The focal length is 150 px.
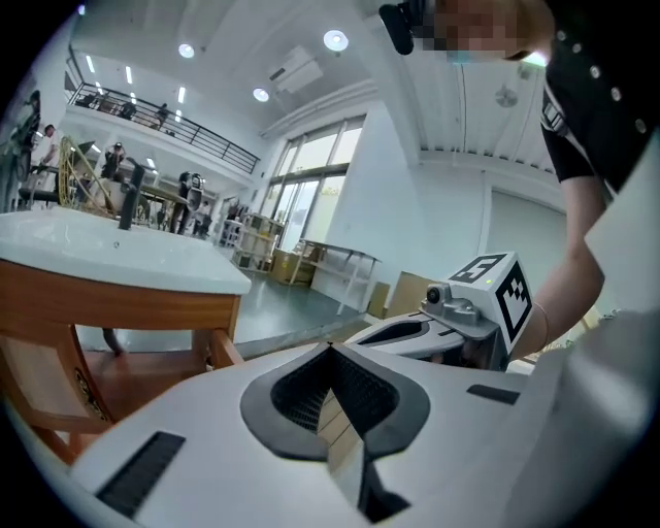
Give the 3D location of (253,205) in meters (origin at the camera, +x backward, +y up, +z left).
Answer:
(-4.707, 2.001, 2.496)

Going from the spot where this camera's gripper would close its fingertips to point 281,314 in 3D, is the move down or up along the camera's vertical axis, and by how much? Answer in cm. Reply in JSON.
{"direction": "down", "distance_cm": 36.0}

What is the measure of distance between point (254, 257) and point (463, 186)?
3.274 metres

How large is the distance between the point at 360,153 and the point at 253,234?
8.276 feet

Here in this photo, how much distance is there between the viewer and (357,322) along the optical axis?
1.931 m

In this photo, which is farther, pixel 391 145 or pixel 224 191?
pixel 224 191

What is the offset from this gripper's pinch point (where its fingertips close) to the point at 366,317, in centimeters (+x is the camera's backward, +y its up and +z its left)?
(-198.4, -67.2, -53.2)

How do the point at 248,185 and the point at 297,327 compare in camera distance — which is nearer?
the point at 297,327

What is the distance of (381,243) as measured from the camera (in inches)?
87.22

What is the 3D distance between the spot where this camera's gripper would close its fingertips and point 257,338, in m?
0.890

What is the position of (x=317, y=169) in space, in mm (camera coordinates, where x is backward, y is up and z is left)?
(-3601, 2458, 282)

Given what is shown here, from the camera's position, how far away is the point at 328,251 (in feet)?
8.394

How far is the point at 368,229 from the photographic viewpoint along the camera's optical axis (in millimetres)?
2354

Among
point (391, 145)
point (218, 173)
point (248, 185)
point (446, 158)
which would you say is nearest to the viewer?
point (446, 158)

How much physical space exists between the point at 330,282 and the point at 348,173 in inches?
82.70

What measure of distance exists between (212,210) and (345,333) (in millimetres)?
6256

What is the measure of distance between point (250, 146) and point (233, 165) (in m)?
0.987

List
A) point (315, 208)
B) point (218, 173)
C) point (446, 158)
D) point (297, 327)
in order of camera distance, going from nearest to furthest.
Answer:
point (297, 327), point (446, 158), point (315, 208), point (218, 173)

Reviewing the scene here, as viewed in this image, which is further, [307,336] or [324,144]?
[324,144]

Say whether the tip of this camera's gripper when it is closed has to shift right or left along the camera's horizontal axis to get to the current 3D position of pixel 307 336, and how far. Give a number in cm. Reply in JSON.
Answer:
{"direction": "left", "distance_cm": 16.9}

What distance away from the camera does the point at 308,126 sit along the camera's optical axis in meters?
3.933

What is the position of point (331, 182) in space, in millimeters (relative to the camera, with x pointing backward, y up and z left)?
(-3392, 1967, -79)

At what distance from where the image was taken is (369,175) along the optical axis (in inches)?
96.60

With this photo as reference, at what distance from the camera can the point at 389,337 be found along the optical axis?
0.498ft

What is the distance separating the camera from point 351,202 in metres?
2.611

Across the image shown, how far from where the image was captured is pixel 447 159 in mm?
1673

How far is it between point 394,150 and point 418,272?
2.138 metres
